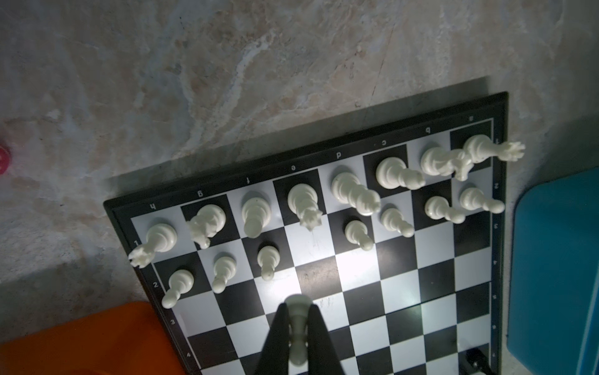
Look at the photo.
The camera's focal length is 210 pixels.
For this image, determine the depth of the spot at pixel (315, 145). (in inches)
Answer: 5.6 inches
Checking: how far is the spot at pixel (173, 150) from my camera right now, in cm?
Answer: 14.7 centimeters
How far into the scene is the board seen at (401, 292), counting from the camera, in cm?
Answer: 17.4 centimeters
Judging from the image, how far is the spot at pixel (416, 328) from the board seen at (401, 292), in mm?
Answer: 40 millimeters
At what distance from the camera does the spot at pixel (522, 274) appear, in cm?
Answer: 18.9 centimeters
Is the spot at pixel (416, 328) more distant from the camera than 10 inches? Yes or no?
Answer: no
